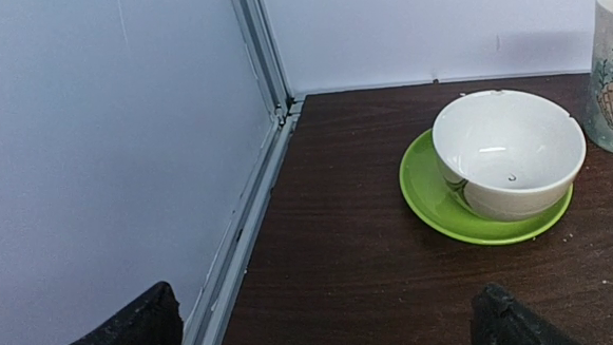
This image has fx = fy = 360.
> To slide the green saucer near (426,192) toward the centre of the photo, which side of it should I push, left or right?
right
> Panning which way, left or right, would be a mistake if you want the green saucer near (426,192) centred in the shot?
left
